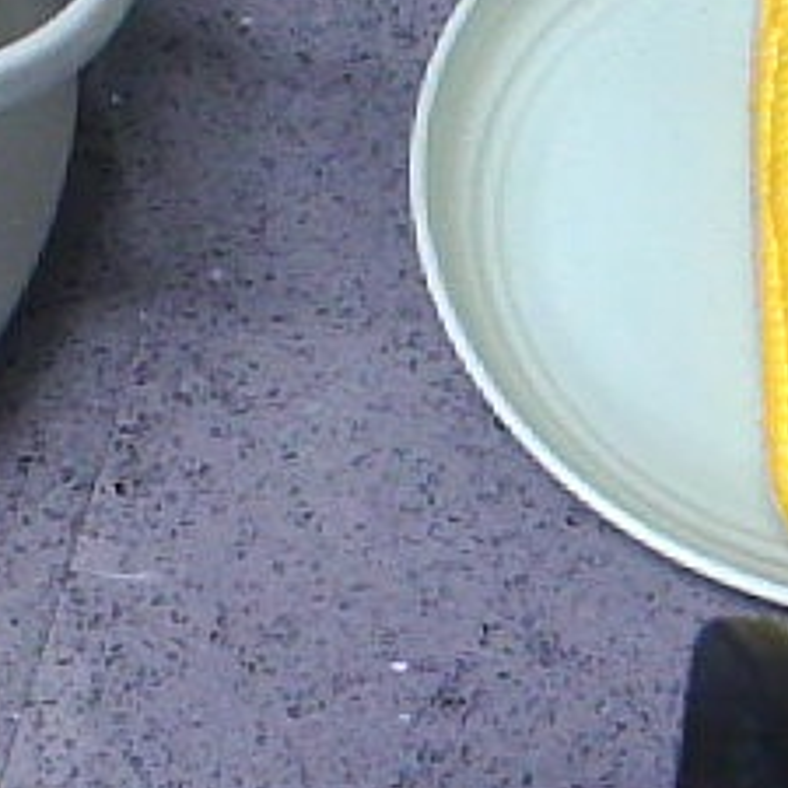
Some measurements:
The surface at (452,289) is 2.6 centimetres above the work surface.
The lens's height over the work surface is 34.8 centimetres.
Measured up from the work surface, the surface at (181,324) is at 0.0 centimetres.
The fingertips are 22.8 centimetres off the work surface.
